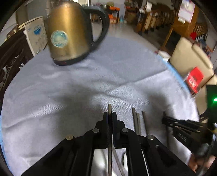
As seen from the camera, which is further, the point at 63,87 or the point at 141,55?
the point at 141,55

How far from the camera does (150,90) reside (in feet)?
0.740

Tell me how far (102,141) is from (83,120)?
112 mm

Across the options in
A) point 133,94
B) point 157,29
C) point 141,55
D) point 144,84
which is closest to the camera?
point 133,94

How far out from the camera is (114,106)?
190 mm

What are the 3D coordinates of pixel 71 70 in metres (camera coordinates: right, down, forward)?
(-0.113, -0.070, 0.234)

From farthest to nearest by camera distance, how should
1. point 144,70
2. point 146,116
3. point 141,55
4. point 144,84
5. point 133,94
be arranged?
point 141,55 → point 144,70 → point 144,84 → point 133,94 → point 146,116

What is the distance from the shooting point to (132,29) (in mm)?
2542

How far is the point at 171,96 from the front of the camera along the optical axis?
0.225m

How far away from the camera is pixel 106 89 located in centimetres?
21.1

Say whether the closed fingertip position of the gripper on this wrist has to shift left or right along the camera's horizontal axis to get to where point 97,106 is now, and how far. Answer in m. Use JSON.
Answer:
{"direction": "left", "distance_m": 0.025}

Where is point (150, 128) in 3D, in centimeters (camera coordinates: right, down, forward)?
(10.3, 8.6, 16.9)

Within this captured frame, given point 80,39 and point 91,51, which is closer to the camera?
point 80,39

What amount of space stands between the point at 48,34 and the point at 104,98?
0.267 m

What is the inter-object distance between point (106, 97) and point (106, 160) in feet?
0.476

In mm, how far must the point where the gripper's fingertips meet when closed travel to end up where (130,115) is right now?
75

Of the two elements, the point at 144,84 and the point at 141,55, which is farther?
the point at 141,55

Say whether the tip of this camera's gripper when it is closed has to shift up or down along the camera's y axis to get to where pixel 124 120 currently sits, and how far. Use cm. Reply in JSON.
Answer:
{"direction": "down", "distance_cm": 2.6}

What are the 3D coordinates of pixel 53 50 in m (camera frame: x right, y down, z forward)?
(-0.175, -0.136, 0.200)

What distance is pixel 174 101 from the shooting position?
0.216m

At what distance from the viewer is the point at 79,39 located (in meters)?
0.198

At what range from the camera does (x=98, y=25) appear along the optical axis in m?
2.363

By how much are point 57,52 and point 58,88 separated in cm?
11.7

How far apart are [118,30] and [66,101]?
287.4 cm

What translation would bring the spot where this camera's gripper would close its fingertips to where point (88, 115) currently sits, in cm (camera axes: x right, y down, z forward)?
(-4.4, 1.3, 4.3)

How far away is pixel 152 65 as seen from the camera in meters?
0.293

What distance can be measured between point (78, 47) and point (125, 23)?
185.71 inches
